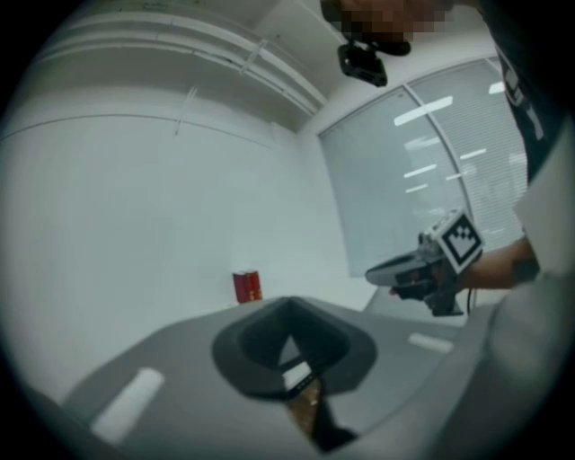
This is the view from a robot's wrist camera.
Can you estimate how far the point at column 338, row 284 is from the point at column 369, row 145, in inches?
49.8 in
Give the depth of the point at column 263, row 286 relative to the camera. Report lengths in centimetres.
90.6 cm
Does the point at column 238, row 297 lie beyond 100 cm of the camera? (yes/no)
no
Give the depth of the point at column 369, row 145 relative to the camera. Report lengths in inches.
39.6 in
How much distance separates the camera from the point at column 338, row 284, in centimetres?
105.5 cm
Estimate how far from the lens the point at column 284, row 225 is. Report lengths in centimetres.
114.1 cm
